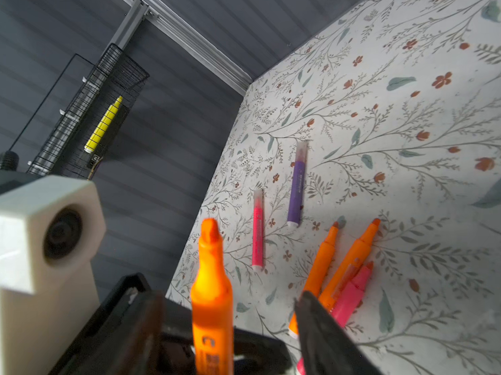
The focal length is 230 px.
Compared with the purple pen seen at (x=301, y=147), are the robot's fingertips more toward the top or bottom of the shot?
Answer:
The robot's fingertips are closer to the bottom edge than the purple pen seen at (x=301, y=147).
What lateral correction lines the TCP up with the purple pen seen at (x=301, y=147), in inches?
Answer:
About 4 inches right.
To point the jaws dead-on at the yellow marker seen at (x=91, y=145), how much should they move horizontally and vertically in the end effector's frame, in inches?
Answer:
The gripper should go 11 inches left and 2 inches down.
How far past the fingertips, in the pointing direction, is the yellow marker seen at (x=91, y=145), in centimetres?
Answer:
Approx. 34 centimetres.
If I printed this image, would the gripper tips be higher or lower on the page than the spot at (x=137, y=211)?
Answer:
The gripper tips are lower in the image.
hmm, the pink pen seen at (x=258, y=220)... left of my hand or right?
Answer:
For the pink pen seen at (x=258, y=220), it's right.
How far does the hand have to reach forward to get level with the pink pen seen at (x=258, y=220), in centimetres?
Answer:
24 centimetres forward.
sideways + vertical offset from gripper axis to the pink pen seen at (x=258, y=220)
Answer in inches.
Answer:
In the end effector's frame, pointing the fingers straight at the pink pen seen at (x=258, y=220) calls for a shift of 2 inches right and 5 inches down.
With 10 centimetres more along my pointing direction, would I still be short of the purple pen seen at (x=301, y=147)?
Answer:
yes
